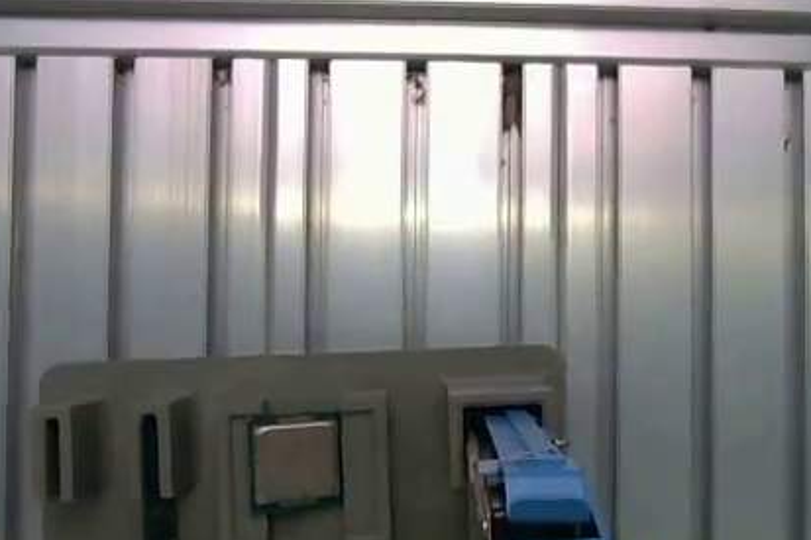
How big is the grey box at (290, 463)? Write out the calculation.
Actual size ~ 3.2 cm
Opposite edges: (254, 465), (338, 461)
Size in the image = sqrt((338 - 254)**2 + (465 - 461)**2) = 84 px
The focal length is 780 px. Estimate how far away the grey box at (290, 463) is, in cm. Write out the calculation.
Depth = focal length * actual size / size in the image = 780 * 3.2 / 84 = 29.7 cm
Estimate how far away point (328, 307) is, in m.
0.32
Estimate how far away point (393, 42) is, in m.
0.32
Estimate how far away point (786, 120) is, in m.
0.34
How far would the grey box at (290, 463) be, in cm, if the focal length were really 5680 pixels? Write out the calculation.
Depth = focal length * actual size / size in the image = 5680 * 3.2 / 84 = 216.4 cm
